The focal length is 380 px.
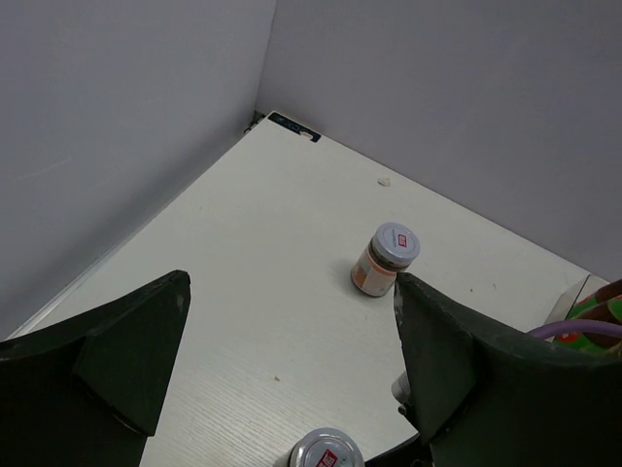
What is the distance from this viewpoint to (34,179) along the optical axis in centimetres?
35.6

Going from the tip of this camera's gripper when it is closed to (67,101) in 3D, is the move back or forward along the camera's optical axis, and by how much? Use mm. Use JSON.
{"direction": "forward", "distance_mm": 198}

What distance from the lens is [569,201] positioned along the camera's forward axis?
26.28 inches

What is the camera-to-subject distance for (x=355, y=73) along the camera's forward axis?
67.4cm

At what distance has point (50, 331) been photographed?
0.087 meters

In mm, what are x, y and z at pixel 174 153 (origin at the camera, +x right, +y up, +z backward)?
(-195, 126, -573)

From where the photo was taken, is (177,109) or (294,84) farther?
(294,84)

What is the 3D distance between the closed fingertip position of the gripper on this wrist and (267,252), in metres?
0.398

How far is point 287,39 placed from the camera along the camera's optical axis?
2.232 feet

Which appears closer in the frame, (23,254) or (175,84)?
(23,254)

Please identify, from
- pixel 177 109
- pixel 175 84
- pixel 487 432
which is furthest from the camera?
pixel 177 109

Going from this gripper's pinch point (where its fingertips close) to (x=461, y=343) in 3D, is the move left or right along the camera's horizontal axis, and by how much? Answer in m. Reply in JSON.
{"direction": "right", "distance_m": 0.040}

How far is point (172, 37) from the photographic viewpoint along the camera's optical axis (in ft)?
1.445

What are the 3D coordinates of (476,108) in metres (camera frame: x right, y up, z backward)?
(0.288, 0.215, -0.632)

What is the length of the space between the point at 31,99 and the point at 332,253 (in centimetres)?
40.3

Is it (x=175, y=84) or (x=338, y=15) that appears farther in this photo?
(x=338, y=15)

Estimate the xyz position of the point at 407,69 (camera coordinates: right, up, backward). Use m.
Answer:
(0.174, 0.281, -0.636)

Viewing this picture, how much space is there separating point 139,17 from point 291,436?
1.494 feet

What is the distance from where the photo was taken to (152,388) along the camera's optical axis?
0.115 m

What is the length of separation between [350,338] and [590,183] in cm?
49.7

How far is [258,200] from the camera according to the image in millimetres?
606

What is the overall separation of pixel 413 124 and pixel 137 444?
686 mm

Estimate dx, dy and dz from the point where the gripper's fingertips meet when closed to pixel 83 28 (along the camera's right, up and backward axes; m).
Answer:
(-0.186, 0.197, -0.177)

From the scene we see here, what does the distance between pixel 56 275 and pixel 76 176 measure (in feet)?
0.418

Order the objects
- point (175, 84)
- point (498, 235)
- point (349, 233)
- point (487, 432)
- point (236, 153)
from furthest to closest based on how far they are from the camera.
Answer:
point (498, 235)
point (236, 153)
point (349, 233)
point (175, 84)
point (487, 432)

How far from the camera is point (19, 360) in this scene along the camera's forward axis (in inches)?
2.49

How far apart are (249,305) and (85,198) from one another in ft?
0.753
